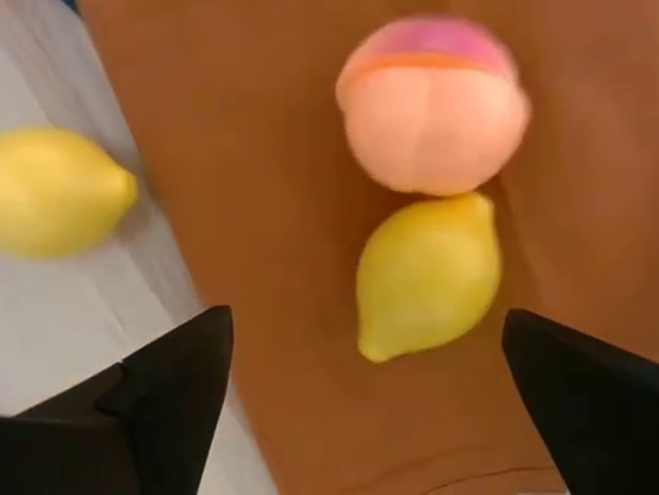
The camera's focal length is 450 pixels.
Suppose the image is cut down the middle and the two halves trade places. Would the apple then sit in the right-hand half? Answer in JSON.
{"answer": "no"}
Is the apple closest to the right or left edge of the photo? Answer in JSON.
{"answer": "right"}
